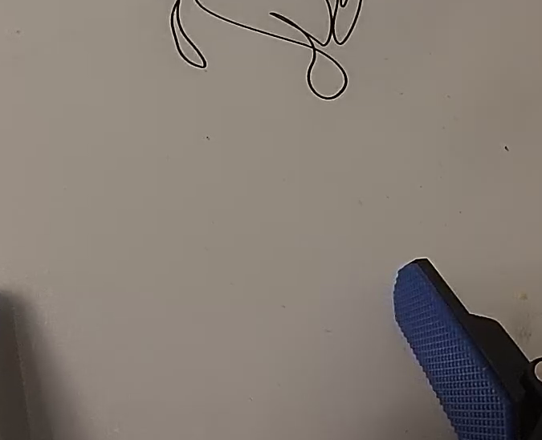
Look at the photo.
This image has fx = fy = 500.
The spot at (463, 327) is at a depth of 8.6 cm.
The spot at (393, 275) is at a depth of 12.5 cm.
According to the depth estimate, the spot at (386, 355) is 11.6 cm from the camera.
